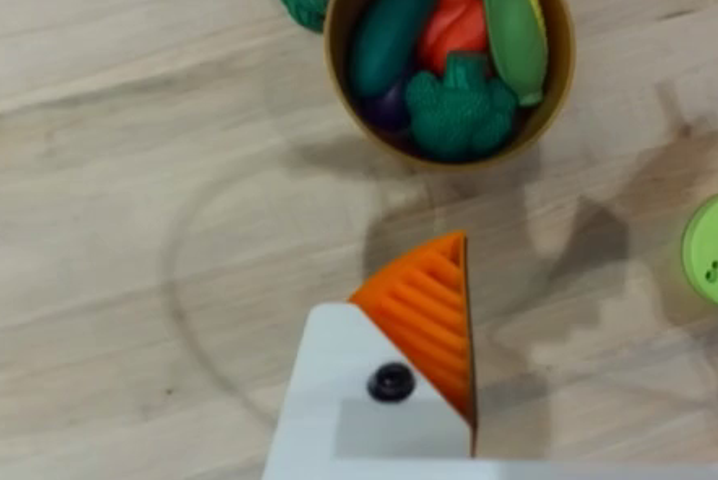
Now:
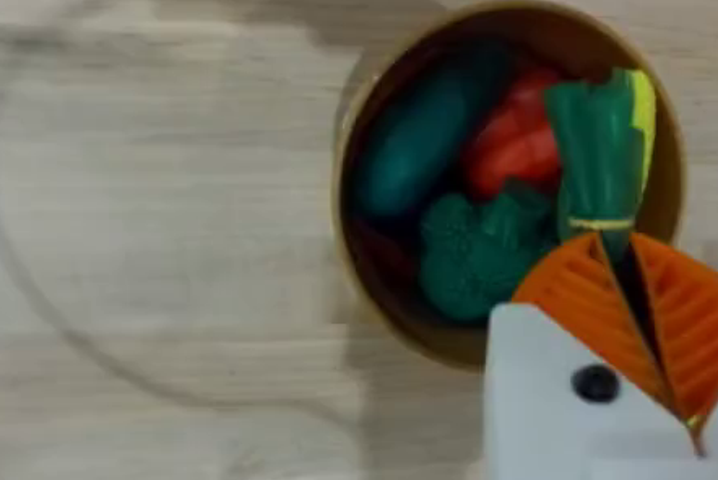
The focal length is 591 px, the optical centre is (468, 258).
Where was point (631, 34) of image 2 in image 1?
out of view
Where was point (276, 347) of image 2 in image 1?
[350, 251]
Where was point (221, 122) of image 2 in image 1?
[272, 101]
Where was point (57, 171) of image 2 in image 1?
[181, 162]
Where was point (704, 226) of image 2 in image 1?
[650, 73]
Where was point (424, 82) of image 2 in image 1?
[375, 3]
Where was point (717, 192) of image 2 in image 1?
[647, 44]
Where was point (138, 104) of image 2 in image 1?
[219, 105]
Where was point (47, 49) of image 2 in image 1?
[160, 86]
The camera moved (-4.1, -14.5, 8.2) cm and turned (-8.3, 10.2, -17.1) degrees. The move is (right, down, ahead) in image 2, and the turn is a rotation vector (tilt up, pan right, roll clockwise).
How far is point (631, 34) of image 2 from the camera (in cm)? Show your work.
Same point in image 1: out of view, so can't triangulate
Depth ≈ 31.1 cm
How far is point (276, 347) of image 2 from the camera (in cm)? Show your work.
Same point in image 1: (350, 251)
Lens distortion: small
With the camera's turn undone = (350, 251) rotated by (8.3, -10.2, 17.1) degrees = (255, 110)
Shift in y = 110 - 347 = -237 px
Pixels from centre = 110 - 258 = -148 px
Depth = (focal length · move down - pixels from centre · move ahead) / shift = (591 · (-14.5) - (-148) · 8.2) / (-237) = (-8569.5 - (-1213.6)) / (-237) = -7355.9 / (-237) = 31.0 cm
